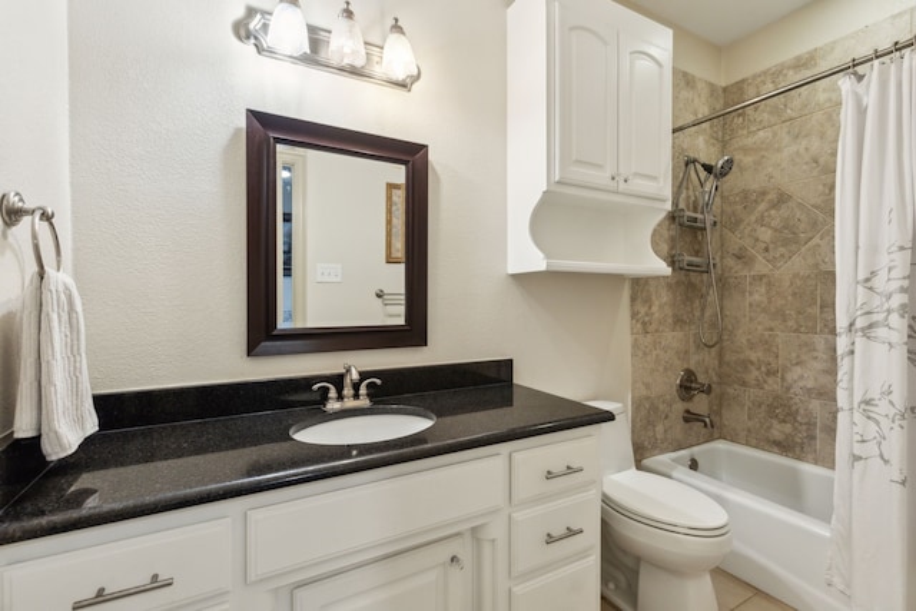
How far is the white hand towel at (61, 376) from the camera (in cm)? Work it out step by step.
Edge pixels: (64, 272), (52, 460)
Actual size ≈ 35.0 cm
Size in the image = √((64 - 52)² + (460 - 272)²) = 188 px
Focal length ≈ 420 px
Depth = focal length · actual size / size in the image = 420 · 35.0 / 188 = 78.2 cm
